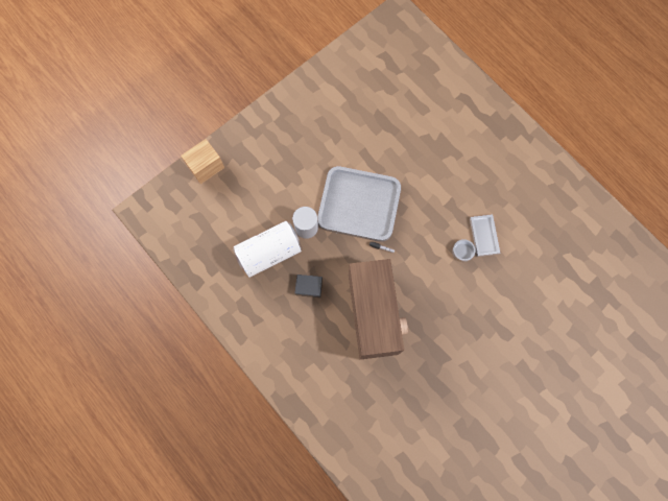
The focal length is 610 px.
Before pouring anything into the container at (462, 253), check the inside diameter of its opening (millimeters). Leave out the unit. 37
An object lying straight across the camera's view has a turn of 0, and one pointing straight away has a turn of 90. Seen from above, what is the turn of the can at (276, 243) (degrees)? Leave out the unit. 27
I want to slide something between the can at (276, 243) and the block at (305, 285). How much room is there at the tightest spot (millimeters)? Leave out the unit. 36
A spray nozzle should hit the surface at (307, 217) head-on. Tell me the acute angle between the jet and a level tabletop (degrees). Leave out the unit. 90
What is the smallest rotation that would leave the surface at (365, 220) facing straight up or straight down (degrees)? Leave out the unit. 0
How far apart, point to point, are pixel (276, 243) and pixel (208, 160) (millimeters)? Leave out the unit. 223
